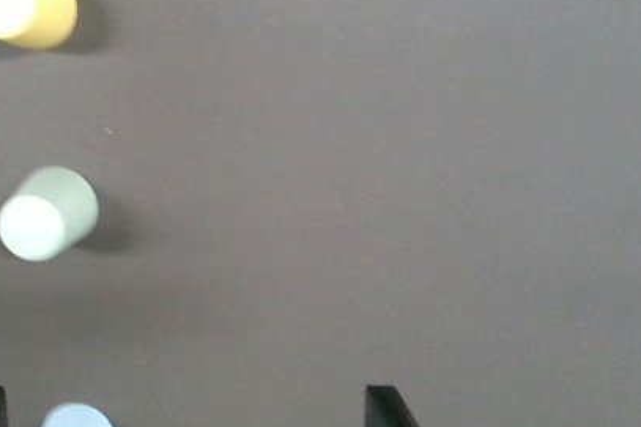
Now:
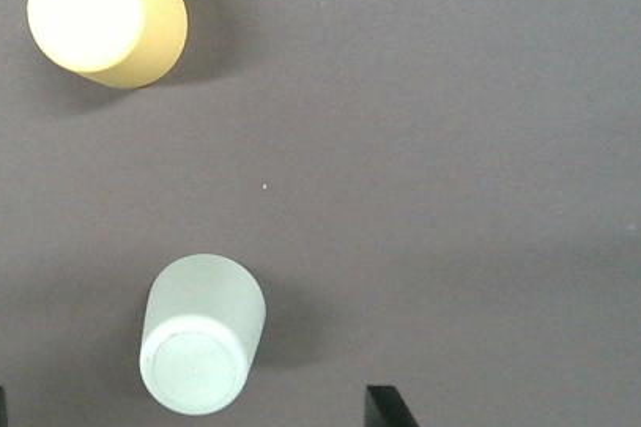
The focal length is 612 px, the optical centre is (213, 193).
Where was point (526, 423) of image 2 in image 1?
[256, 321]
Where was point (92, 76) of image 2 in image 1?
[2, 39]
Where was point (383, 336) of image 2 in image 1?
[172, 246]
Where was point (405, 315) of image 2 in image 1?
[188, 235]
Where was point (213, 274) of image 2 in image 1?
[63, 180]
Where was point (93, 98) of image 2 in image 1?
[8, 51]
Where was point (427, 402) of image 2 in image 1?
[194, 295]
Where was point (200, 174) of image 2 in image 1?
[70, 115]
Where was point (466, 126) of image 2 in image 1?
[245, 120]
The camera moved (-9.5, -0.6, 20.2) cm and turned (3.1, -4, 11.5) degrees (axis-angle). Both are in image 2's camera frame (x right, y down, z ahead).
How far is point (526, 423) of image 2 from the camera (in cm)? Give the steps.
Match in image 1: (256, 321)
Lens distortion: small
Corrected for the turn = (256, 321) rotated by (-3.1, 4, -11.5) degrees = (328, 341)
Shift in x = 328 − 526 = -198 px
Pixels from centre = 328 − 213 = 115 px
Depth = (focal length × move right − pixels from centre × move ahead) / shift = (612 × (-9.5) − 115 × 20.2) / (-198) = (-5814 − 2323) / (-198) = -8137 / (-198) = 41.1 cm
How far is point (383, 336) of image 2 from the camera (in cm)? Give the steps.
Match in image 1: (172, 246)
Lens distortion: small
Corrected for the turn = (172, 246) rotated by (-3.1, 4, -11.5) degrees = (229, 282)
Shift in x = 229 − 383 = -154 px
Pixels from centre = 229 − 213 = 16 px
Depth = (focal length × move right − pixels from centre × move ahead) / shift = (612 × (-9.5) − 16 × 20.2) / (-154) = (-5814 − 323.2) / (-154) = -6137.2 / (-154) = 39.9 cm
